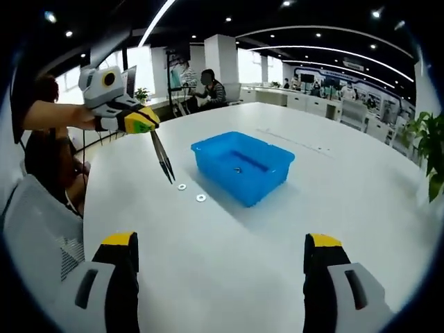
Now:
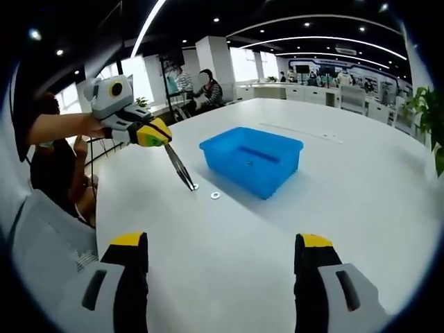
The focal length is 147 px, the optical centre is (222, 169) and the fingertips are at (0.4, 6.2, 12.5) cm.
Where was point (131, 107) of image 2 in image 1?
[122, 98]
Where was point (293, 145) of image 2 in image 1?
[284, 156]
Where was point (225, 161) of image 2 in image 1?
[215, 165]
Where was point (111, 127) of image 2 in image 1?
[101, 116]
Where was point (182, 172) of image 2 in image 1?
[166, 164]
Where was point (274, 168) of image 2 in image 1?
[262, 176]
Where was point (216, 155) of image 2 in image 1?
[206, 158]
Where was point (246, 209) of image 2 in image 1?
[230, 215]
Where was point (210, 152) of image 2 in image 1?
[201, 154]
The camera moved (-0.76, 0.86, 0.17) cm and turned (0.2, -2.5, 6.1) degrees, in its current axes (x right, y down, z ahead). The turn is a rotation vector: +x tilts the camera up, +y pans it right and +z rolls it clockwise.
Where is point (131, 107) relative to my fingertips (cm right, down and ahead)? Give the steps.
Match in image 1: (122, 98)
Lens distortion: too large to triangulate
Depth by eye ≈ 21.1 cm
Right of the camera ≈ -16.6 cm
Down from the camera ≈ -11.1 cm
From the fingertips = (right, down, depth) - fingertips = (-16.6, -11.1, 21.1) - (0.4, 6.2, 12.5) = (-17.0, -17.3, 8.6) cm
If I closed now, would that point be between the fingertips? no
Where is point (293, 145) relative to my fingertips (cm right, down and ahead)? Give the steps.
Match in image 1: (284, 156)
Lens distortion: small
With the camera's turn undone = (284, 156) rotated by (-0.2, 2.5, -6.1) degrees = (290, 149)
Parallax in y = 149 - 145 = 4 px, too small to triangulate
Depth by eye ≈ 24.1 cm
Right of the camera ≈ 12.8 cm
Down from the camera ≈ -4.3 cm
From the fingertips = (right, down, depth) - fingertips = (12.8, -4.3, 24.1) - (0.4, 6.2, 12.5) = (12.4, -10.5, 11.6) cm
If I closed now, would that point be between the fingertips? no
